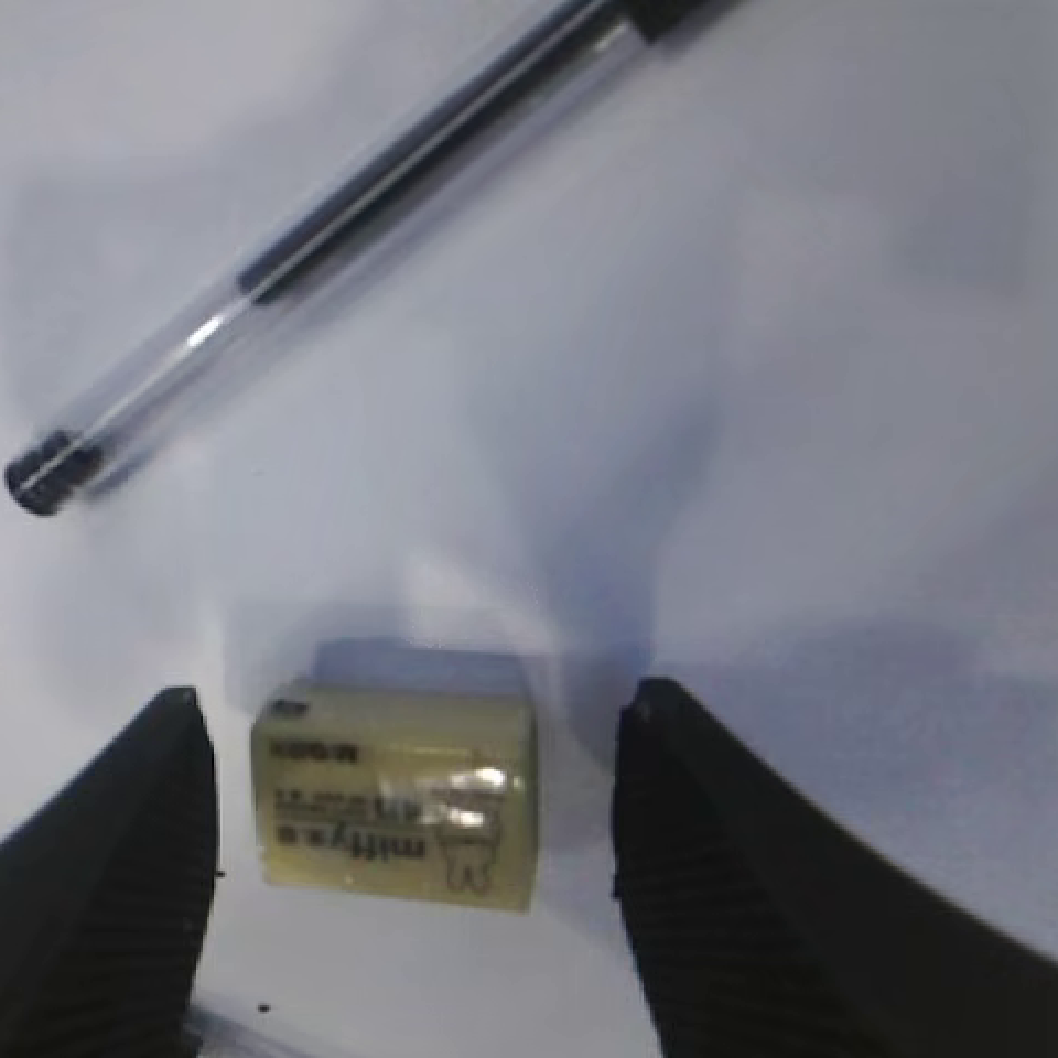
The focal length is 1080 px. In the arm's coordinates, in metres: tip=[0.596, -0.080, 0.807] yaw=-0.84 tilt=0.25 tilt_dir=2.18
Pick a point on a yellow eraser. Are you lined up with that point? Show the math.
Yellow eraser: at (402, 796)
Spot straight below the gripper: (406, 714)
Offset right in the picture ~ 0.000 m
Offset up in the picture ~ -0.008 m
Picture right, in the arm's axes = (cos(yaw), sin(yaw)) = (cos(-0.84), sin(-0.84)) = (0.667, -0.745)
Picture up, in the arm's axes = (-sin(yaw), cos(yaw)) = (0.745, 0.667)
Move = offset right * picture right + offset up * picture up = 0.000 * (0.667, -0.745) + (-0.008) * (0.745, 0.667) = (-0.006, -0.005) m
New position = tip + move = (0.596, -0.080) + (-0.006, -0.005) = (0.590, -0.085) m
Length of the move = sqrt((-0.006)**2 + (-0.005)**2) = 0.008 m
Lined up (within 0.02 m)? 0.008 < 0.02, so yes
